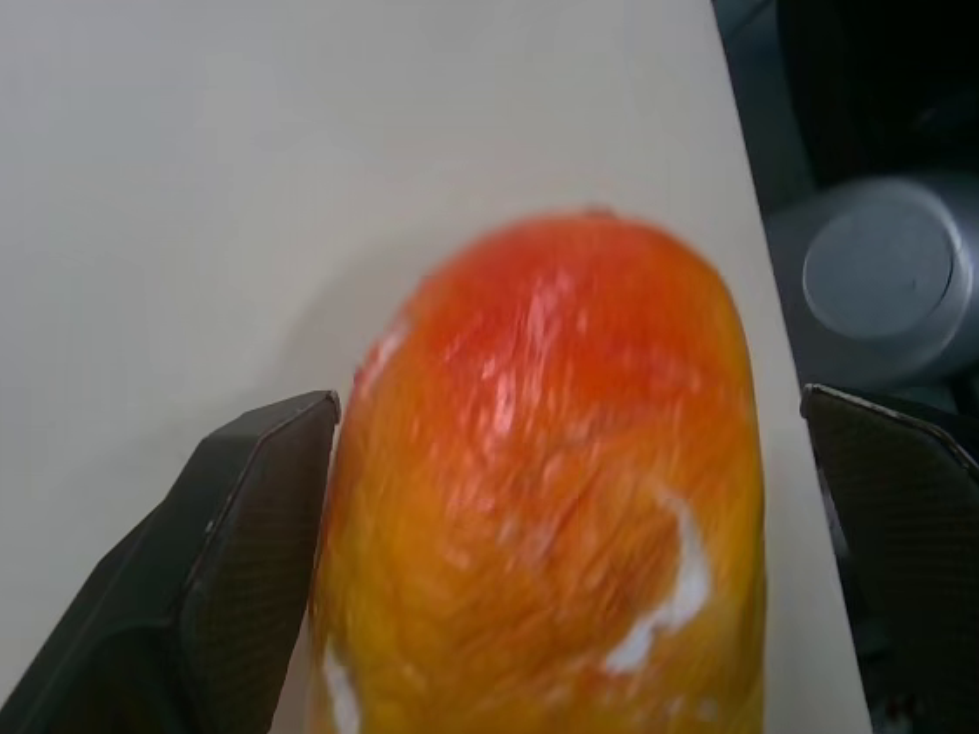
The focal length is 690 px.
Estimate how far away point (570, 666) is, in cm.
6.5
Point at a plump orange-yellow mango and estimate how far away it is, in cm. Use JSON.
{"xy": [539, 586], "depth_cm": 6.6}
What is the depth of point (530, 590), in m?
0.07
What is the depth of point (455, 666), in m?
0.07
